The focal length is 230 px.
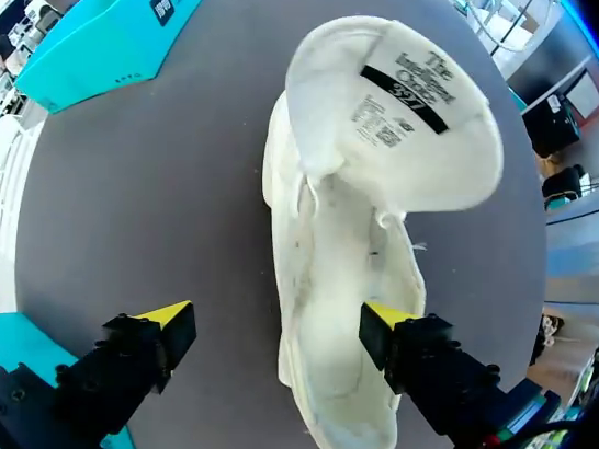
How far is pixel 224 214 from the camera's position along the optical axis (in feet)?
0.68

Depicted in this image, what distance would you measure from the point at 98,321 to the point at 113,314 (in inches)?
1.35

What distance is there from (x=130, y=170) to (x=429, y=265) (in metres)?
0.34

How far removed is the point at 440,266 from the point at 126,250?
0.33 meters

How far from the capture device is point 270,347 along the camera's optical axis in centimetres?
19.1

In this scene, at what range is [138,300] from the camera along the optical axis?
0.621ft

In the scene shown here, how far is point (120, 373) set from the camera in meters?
0.04

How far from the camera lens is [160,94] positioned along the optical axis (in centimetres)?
22.6

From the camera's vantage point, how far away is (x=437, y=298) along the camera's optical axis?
0.668ft

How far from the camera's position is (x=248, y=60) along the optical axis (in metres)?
0.24

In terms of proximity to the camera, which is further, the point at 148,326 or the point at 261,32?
the point at 261,32

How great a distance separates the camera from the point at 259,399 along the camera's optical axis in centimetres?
18.1

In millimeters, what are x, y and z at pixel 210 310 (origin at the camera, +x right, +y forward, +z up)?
(-81, 193, -81)

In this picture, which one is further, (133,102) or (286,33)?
(286,33)

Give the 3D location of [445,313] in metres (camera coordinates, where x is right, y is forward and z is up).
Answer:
(0.160, 0.201, -0.096)

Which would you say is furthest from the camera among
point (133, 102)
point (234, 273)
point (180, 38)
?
point (180, 38)

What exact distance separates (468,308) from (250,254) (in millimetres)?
252

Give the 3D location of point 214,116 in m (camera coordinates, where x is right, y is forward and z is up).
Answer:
(-0.091, 0.222, 0.119)

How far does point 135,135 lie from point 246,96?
0.15 metres

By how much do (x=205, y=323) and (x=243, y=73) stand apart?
28.2 centimetres

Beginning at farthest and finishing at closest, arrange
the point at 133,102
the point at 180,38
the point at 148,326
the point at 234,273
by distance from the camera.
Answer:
1. the point at 180,38
2. the point at 133,102
3. the point at 234,273
4. the point at 148,326

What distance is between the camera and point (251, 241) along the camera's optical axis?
204 mm

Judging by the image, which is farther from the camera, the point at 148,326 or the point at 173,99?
the point at 173,99
